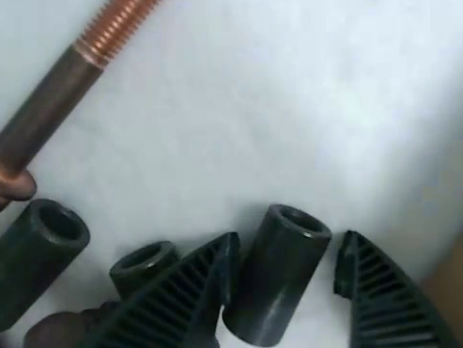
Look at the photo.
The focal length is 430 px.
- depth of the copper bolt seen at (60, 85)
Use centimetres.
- Approximately 10.1 cm.
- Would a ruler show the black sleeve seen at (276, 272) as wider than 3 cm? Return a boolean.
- False
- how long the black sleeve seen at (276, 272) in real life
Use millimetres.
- Approximately 38 mm.
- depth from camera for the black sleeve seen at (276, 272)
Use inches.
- Approximately 4.4 in.
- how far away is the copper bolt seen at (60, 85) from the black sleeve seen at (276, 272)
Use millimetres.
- Approximately 69 mm.
